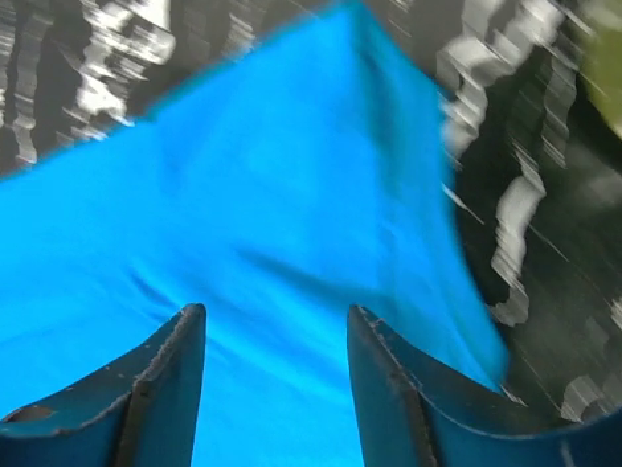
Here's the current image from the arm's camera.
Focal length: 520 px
Quick one: depth of point (485,99)?
[A] 53 centimetres
[B] 75 centimetres
[C] 38 centimetres
[D] 27 centimetres
[D]
how far is it point (360,249) to point (233,139)
[A] 10 centimetres
[B] 17 centimetres
[A]
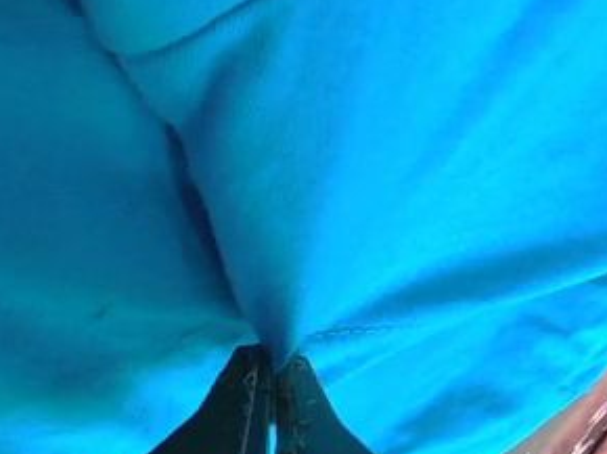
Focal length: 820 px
Quick one: depth of point (233,323)?
[A] 52 centimetres
[B] 14 centimetres
[C] 27 centimetres
[B]
how far is it point (515,93) to point (126,293)
[A] 3 centimetres
[B] 5 centimetres
[C] 2 centimetres
[D] 8 centimetres
[D]
